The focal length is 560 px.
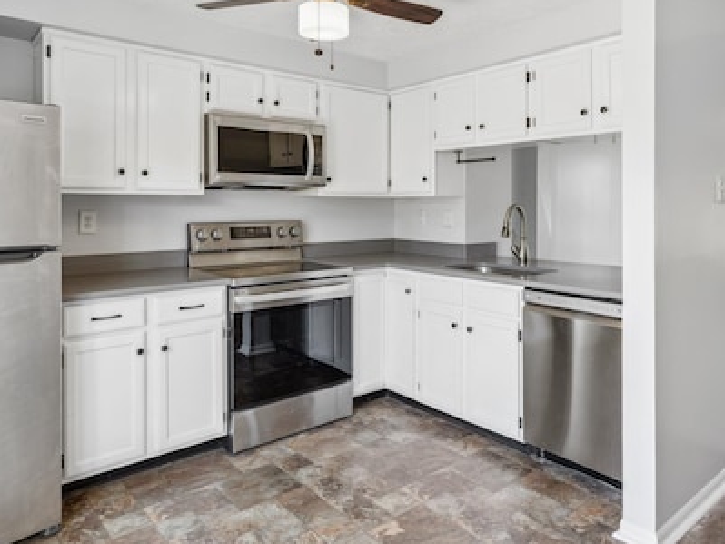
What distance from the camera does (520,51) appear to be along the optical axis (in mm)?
3105

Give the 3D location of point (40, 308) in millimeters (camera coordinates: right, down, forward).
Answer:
(-1248, 136, 2226)

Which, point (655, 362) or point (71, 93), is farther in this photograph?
point (71, 93)

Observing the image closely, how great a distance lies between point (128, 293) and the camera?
8.75 feet

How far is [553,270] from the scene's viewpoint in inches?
130

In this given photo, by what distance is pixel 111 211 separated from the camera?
3186mm

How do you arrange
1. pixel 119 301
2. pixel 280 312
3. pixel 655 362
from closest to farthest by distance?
pixel 655 362
pixel 119 301
pixel 280 312

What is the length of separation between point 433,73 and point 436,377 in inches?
77.7

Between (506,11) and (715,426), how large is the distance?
2.30 m

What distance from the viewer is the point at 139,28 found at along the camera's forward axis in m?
2.90

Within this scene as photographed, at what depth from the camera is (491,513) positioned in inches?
96.8

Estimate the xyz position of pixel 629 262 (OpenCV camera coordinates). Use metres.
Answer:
(1.07, -0.04, 2.23)

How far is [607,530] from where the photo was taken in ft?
7.67

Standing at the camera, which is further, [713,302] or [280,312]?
[280,312]

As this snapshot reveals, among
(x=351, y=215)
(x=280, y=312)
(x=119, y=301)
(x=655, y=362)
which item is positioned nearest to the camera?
(x=655, y=362)

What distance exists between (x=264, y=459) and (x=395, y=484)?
722 mm

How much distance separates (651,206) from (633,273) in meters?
0.28

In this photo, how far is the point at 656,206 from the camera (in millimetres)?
2128

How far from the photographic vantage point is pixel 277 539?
231 cm

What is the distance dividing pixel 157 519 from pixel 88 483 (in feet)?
1.67

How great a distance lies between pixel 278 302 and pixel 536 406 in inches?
57.3

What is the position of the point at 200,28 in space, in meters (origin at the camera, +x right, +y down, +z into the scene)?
(-0.91, -1.38, 3.11)

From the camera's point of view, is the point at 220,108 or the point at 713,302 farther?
the point at 220,108
